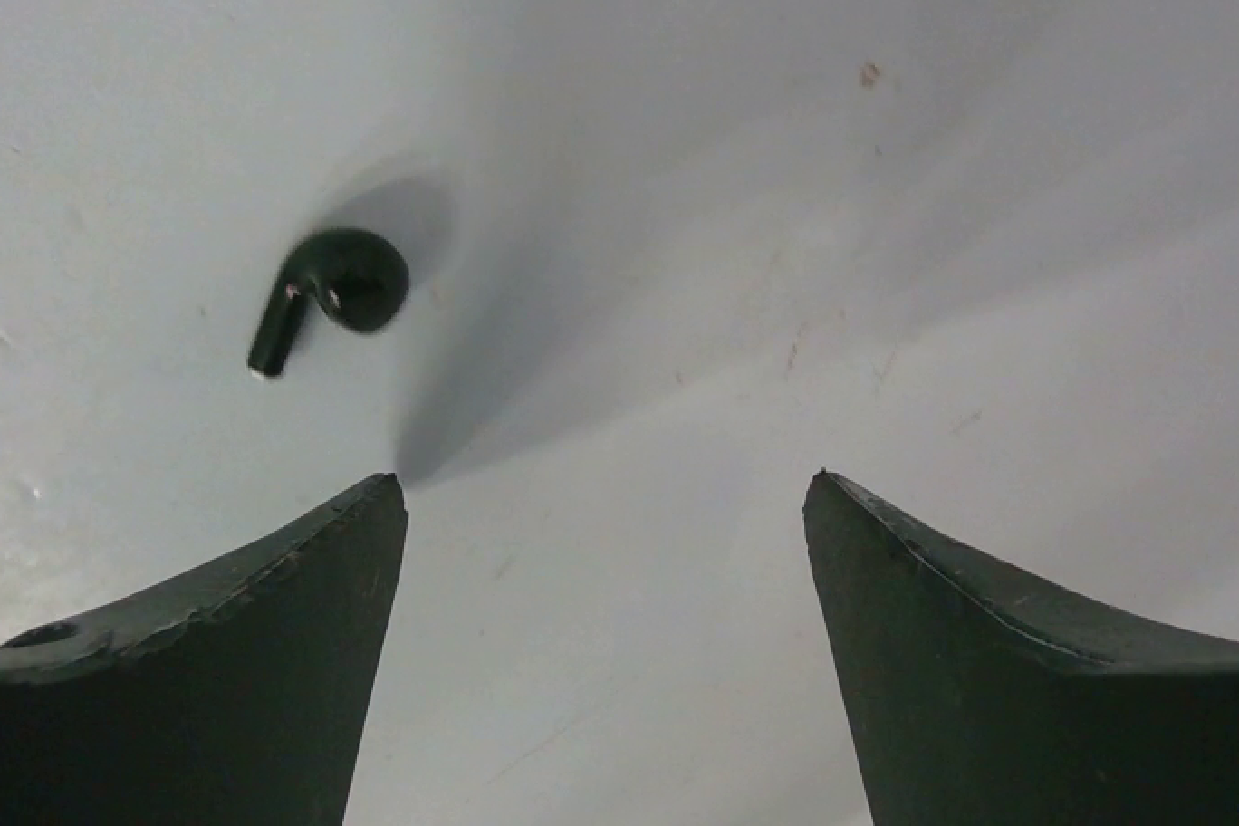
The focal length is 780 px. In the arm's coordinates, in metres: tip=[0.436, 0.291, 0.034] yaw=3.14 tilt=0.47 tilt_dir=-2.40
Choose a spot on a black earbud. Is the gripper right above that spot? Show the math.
Black earbud: at (346, 268)
Going straight down, the gripper lands at: (575, 436)
Error right in the image ≈ -0.038 m
Error up in the image ≈ 0.048 m
Image right, in the arm's axes = (cos(yaw), sin(yaw)) = (cos(3.14), sin(3.14)) = (-1.000, 0.002)
Image up, in the arm's axes = (-sin(yaw), cos(yaw)) = (-0.002, -1.000)
Move = error right · image right + error up · image up = -0.038 · (-1.000, 0.002) + 0.048 · (-0.002, -1.000) = (0.038, -0.048) m
New position = tip + move = (0.436, 0.291) + (0.038, -0.048) = (0.474, 0.243) m
Distance to move = √(0.038² + (-0.048)²) = 0.061 m
Lined up (within 0.02 m)? 0.061 ≥ 0.02, so no
